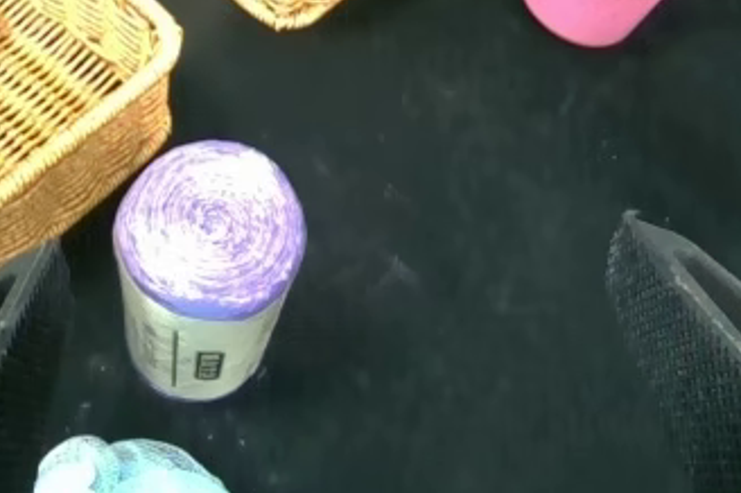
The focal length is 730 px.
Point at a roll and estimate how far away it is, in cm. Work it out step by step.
Pixel: (211, 236)
Edge pixels: (121, 281), (301, 258)
Size in pixels = sqrt((301 - 121)**2 + (281 - 258)**2) = 181 px
Actual size ~ 5.9 cm
Distance from the camera = focal length * actual size / size in pixels = 730 * 5.9 / 181 = 23.8 cm
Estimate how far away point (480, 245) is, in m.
0.386
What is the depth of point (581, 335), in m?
0.376
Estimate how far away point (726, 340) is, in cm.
9.0
